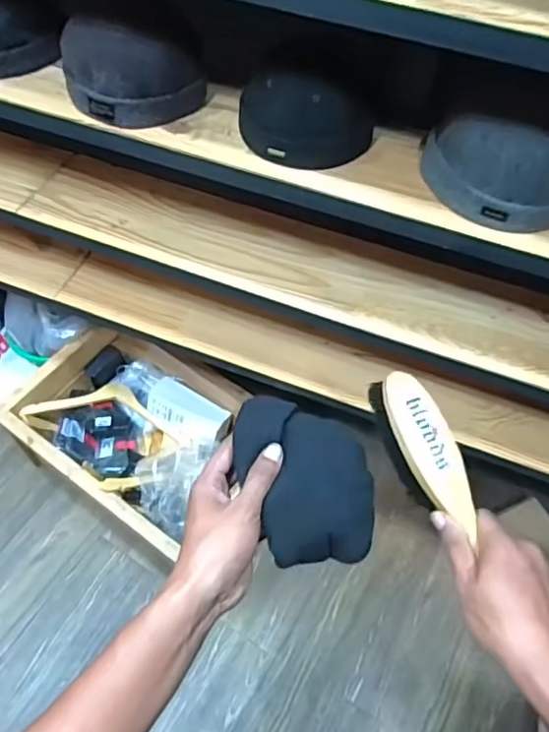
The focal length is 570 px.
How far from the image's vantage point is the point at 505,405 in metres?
1.08

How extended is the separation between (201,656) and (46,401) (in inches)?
29.49

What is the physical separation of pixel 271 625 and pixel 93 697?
3.751 ft

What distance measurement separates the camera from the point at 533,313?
92.4cm

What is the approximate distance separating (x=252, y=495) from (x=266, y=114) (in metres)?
0.48

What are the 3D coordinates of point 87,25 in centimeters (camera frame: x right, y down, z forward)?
(-23.2, -42.3, 70.5)

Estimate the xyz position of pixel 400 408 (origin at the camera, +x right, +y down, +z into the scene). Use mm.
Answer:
(112, 38, 506)

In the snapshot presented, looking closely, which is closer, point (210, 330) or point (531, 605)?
point (531, 605)

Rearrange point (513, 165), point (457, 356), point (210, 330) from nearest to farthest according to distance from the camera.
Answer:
point (513, 165), point (457, 356), point (210, 330)

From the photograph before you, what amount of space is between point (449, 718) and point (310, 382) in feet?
2.92

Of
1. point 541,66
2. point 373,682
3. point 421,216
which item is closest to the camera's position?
point 541,66

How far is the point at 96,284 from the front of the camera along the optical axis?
120.5 cm

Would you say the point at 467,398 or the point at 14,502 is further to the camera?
the point at 14,502

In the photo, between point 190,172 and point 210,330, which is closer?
point 190,172

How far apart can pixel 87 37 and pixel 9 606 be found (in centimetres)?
130.8

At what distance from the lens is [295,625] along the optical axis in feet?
4.70

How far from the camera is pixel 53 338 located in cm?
150.2

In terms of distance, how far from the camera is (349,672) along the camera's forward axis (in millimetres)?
1383

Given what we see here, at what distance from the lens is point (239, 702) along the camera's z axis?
1.35 m

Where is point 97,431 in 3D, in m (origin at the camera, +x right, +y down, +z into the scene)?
(-0.466, 0.172, 1.499)

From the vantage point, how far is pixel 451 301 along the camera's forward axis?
0.91 metres

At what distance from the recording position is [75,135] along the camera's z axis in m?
0.78

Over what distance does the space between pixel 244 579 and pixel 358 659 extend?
1.13 metres
